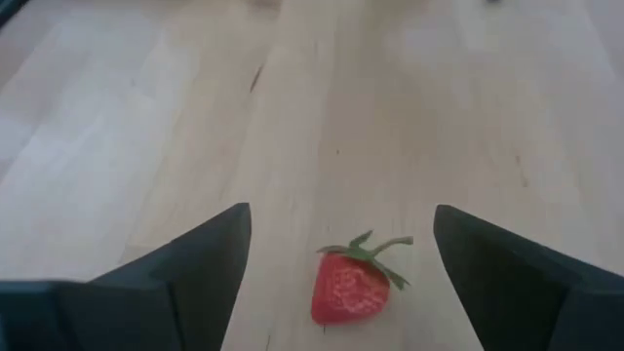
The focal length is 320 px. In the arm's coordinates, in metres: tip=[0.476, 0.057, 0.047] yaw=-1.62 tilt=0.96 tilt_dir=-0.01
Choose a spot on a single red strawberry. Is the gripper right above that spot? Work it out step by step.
Single red strawberry: pixel (348, 286)
Spot straight below the gripper: (339, 257)
Offset right in the picture ≈ 0.004 m
Offset up in the picture ≈ -0.012 m
Picture right, in the arm's axes = (cos(yaw), sin(yaw)) = (cos(-1.62), sin(-1.62)) = (-0.049, -0.999)
Picture up, in the arm's axes = (-sin(yaw), cos(yaw)) = (0.999, -0.049)
Move = offset right × picture right + offset up × picture up = 0.004 × (-0.049, -0.999) + (-0.012) × (0.999, -0.049) = (-0.012, -0.003) m
New position = tip + move = (0.476, 0.057) + (-0.012, -0.003) = (0.464, 0.054) m
Length of the move = √((-0.012)² + (-0.003)²) = 0.012 m
Lined up (within 0.02 m)? 0.012 < 0.02, so yes
